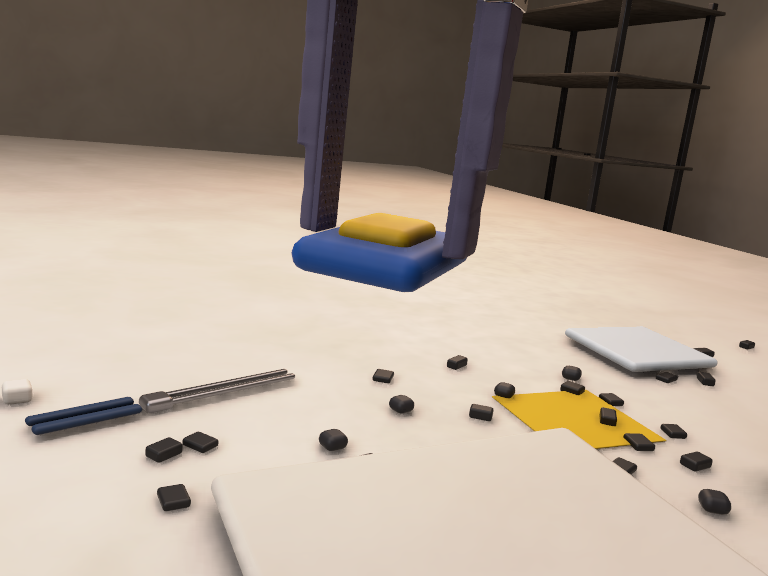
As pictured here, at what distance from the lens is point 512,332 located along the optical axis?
1.093 meters

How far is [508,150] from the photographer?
5.286m

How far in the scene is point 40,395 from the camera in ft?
2.312

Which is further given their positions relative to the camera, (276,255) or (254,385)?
(276,255)

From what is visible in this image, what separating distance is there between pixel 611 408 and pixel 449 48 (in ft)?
15.998

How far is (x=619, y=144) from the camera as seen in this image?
13.629ft

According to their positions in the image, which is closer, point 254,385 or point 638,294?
point 254,385

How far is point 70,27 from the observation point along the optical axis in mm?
4310

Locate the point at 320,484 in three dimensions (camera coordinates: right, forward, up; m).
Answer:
(-0.050, 0.541, -0.155)

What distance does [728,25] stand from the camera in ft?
11.264

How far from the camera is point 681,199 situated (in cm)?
371.0

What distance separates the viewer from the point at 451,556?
1.560 feet

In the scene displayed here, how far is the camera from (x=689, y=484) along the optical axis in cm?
66.3

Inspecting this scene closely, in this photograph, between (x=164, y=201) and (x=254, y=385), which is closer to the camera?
(x=254, y=385)

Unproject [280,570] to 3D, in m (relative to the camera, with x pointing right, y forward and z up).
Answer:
(-0.067, 0.442, -0.182)

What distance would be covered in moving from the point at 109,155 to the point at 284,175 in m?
0.824

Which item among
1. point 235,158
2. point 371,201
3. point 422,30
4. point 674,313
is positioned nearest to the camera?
point 674,313

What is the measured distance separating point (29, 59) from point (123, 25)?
612 millimetres

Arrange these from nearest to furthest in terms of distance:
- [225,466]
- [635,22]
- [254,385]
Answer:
[225,466] < [254,385] < [635,22]

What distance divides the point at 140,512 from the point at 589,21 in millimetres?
3452

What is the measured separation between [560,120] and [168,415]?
3569 millimetres

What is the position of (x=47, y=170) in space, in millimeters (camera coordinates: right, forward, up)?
(-1189, 2424, 415)

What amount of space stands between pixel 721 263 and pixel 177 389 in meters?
1.714
